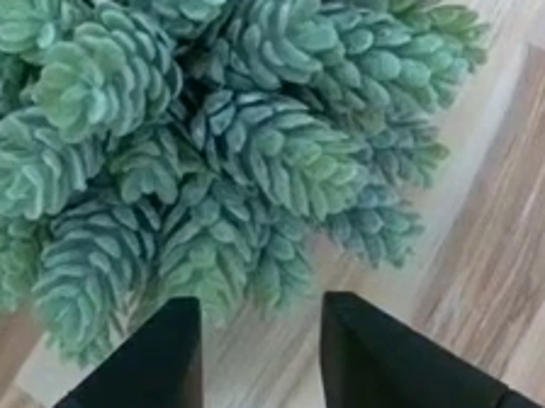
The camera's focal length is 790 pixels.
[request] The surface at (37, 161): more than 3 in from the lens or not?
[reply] yes
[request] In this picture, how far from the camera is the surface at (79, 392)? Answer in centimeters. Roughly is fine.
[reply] Roughly 7 cm.
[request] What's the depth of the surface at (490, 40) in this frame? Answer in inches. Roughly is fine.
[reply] It's roughly 11 in from the lens.
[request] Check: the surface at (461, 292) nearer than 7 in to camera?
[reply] no
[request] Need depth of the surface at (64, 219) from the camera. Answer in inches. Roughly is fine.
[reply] About 6 in.
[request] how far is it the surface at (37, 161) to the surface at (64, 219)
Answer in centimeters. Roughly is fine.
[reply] I get 2 cm.
